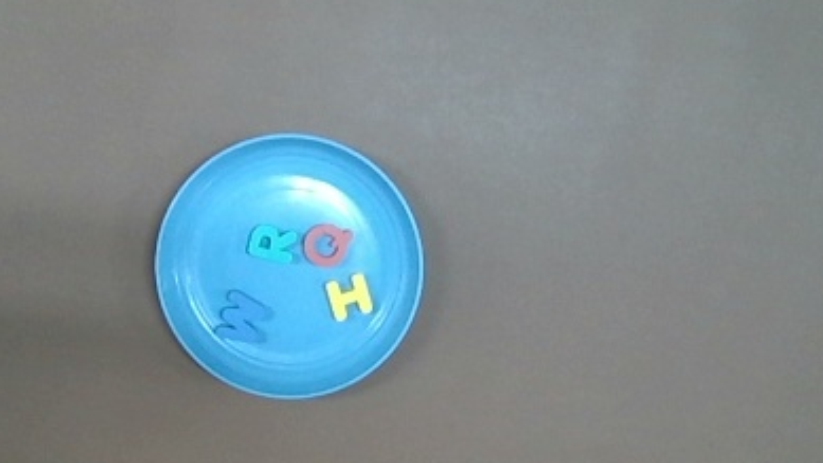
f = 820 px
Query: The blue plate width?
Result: 197 millimetres
